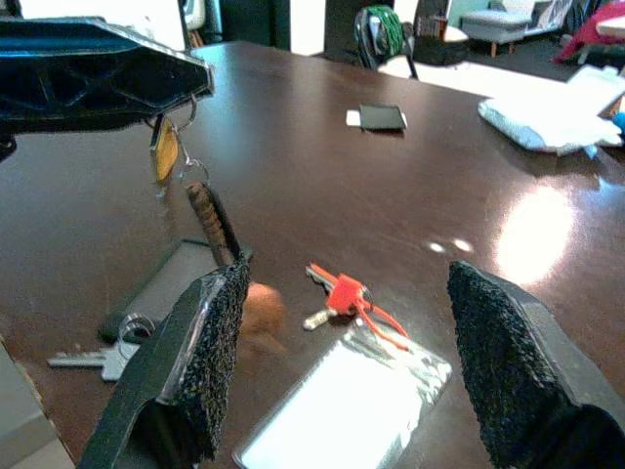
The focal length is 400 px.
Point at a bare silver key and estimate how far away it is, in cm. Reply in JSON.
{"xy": [319, 318], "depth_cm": 25.8}
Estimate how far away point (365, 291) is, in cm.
27.8
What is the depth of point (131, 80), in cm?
11.0
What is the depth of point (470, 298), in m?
0.098
